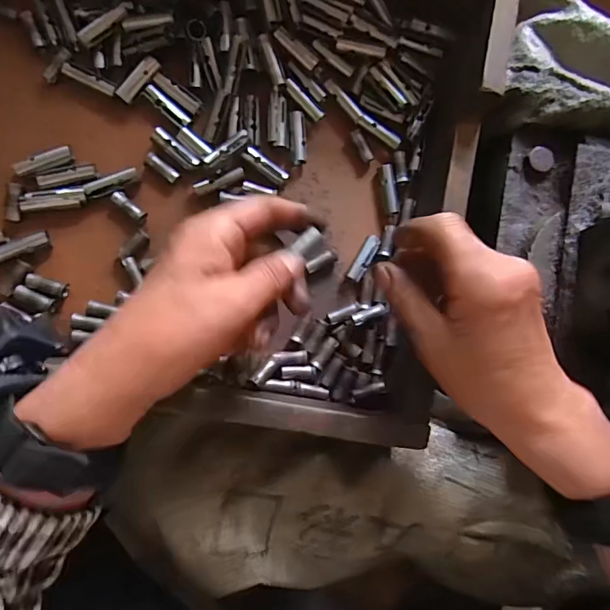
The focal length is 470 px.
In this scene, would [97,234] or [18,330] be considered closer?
[18,330]

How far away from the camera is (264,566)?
0.332 metres

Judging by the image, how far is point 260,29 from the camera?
1.093ft

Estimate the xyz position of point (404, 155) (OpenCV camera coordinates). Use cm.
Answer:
(7.6, -11.4, 35.7)

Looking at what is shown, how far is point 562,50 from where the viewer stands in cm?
34.3

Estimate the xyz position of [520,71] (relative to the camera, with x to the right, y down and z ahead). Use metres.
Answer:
(0.157, -0.170, 0.341)

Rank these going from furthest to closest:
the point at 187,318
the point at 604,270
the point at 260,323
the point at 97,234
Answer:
the point at 97,234 > the point at 604,270 > the point at 260,323 > the point at 187,318

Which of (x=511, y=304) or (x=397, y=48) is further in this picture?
(x=397, y=48)

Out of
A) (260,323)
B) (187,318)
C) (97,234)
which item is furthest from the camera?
(97,234)

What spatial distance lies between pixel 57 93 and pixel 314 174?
0.619 feet

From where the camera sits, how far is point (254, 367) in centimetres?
32.8

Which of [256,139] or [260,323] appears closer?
[260,323]

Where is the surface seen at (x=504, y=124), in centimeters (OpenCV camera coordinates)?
(14.8, -13.3, 34.7)

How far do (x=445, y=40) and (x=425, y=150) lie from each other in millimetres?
82

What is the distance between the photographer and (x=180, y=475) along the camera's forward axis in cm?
31.5

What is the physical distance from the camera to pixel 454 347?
244 mm

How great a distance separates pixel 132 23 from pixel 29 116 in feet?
0.313

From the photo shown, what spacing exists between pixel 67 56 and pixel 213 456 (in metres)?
0.292

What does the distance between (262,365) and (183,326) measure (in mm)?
128

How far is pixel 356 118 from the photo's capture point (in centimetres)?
34.8

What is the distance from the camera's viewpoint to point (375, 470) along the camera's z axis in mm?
341

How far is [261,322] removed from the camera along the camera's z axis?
246 mm

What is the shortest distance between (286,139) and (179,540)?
11.43 inches
